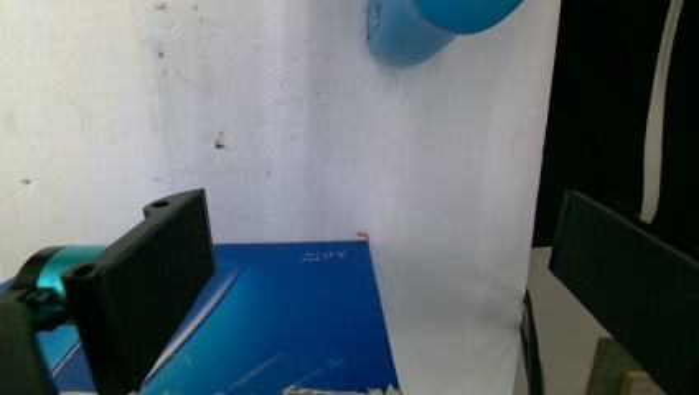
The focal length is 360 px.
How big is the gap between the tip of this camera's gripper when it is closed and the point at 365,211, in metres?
0.182

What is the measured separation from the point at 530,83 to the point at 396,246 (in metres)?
0.166

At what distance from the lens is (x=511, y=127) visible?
28.2cm

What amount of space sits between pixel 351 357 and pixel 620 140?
349mm

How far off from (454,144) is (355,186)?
86 mm

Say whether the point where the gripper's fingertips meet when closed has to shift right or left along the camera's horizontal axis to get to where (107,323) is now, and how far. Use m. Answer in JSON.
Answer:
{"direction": "left", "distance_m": 0.051}

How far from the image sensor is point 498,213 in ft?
0.981

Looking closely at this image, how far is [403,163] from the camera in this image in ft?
0.938

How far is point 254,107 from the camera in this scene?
271 millimetres

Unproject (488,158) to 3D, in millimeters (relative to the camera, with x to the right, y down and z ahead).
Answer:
(114, -30, 288)

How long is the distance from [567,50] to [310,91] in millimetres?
250

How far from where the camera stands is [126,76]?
10.34 inches

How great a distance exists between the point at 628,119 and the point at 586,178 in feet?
0.220

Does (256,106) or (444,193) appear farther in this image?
(444,193)

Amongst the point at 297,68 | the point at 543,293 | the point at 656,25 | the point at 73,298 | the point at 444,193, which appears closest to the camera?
the point at 73,298

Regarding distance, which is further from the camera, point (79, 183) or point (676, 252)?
point (79, 183)

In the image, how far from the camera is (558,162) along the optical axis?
0.352 metres

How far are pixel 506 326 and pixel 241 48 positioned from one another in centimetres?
32.6

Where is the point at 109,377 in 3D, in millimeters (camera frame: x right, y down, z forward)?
(-42, 32, 62)

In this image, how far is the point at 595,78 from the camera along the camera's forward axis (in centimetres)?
33.6

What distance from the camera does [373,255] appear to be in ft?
0.995

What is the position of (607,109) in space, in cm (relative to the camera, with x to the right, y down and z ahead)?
(25.0, -8.4, 34.1)

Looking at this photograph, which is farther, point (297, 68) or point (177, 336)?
point (297, 68)

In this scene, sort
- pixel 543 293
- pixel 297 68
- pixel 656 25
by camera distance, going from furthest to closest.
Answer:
1. pixel 543 293
2. pixel 656 25
3. pixel 297 68

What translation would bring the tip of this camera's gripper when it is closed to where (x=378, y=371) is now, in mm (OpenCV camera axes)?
(2, 69, 41)

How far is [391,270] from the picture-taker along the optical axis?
0.307 metres

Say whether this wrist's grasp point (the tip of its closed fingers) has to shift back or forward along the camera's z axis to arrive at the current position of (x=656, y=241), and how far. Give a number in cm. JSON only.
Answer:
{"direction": "back", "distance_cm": 4.3}
